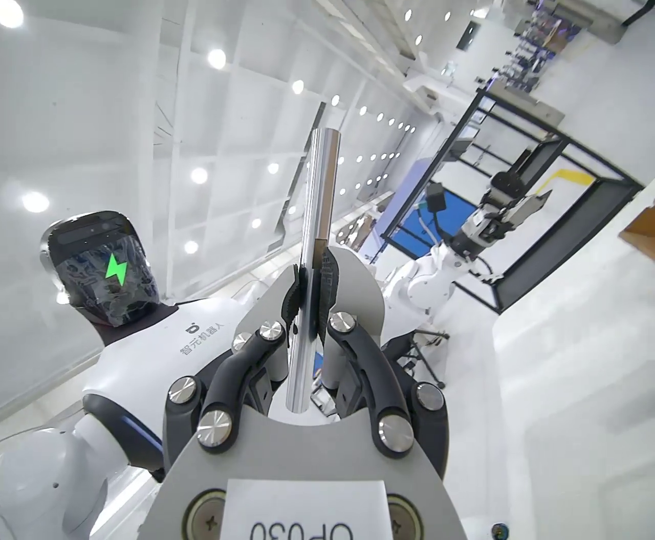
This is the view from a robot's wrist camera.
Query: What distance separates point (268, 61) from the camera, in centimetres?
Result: About 311.9 centimetres.
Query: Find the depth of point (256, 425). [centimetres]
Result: About 6.2 centimetres from the camera.
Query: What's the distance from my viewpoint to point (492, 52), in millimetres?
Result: 3962 millimetres, roughly.
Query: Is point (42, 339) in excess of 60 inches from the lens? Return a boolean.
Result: True
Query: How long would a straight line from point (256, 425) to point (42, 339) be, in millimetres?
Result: Around 4130 millimetres.
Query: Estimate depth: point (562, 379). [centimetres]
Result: Around 34.4 centimetres.
